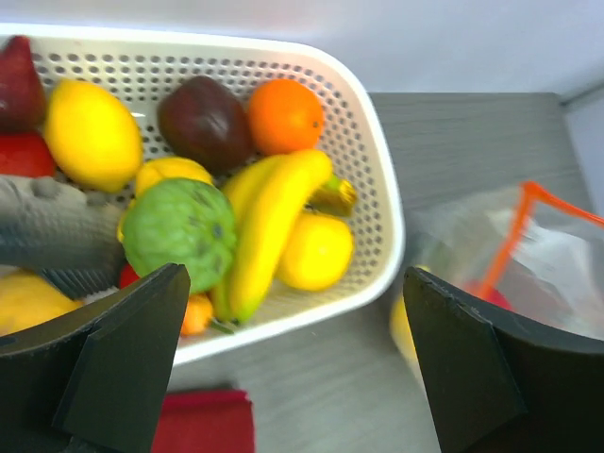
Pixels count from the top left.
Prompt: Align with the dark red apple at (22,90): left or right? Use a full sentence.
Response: To grasp the dark red apple at (22,90), the jaws have to slide left.

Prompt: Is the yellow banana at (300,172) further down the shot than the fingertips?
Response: No.

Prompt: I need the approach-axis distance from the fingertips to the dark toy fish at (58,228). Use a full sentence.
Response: To be level with the dark toy fish at (58,228), the gripper must still advance 7.1 cm.

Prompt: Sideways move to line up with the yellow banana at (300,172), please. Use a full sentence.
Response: To line the gripper up with the yellow banana at (300,172), it needs to move 0.3 cm right.

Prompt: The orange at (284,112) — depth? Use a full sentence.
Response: In camera coordinates, the orange at (284,112) has a depth of 33.1 cm.

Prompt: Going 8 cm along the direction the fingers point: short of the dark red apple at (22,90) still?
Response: Yes

